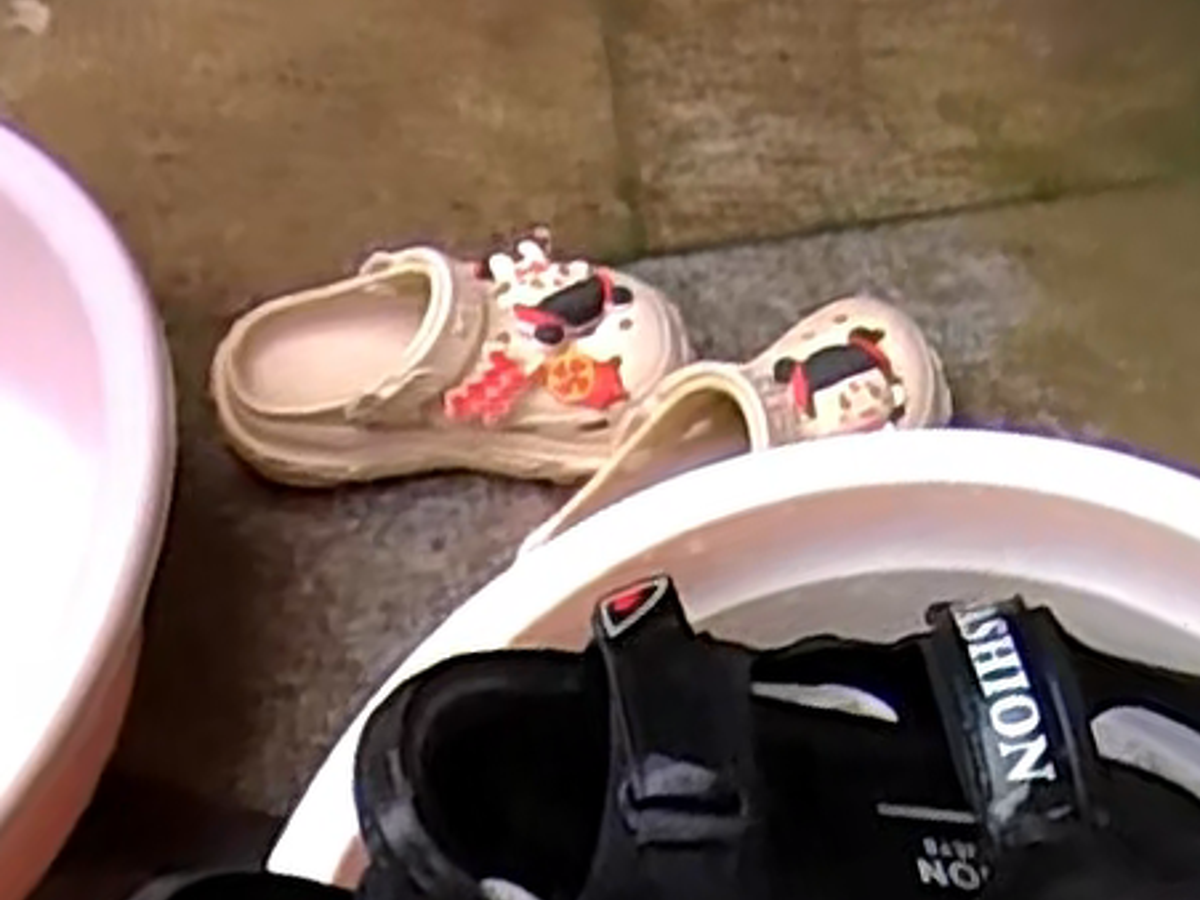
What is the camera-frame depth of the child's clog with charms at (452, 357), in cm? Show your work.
Edge pixels: (211, 360), (692, 354)
Real span across the line of sight: about 18.1 cm
Apparent span = sqrt((692 - 211)^2 + (360 - 354)^2) = 481 px
Focal length: about 1670 px
Depth = focal length * real span / apparent span = 1670 * 18.1 / 481 = 62.8 cm
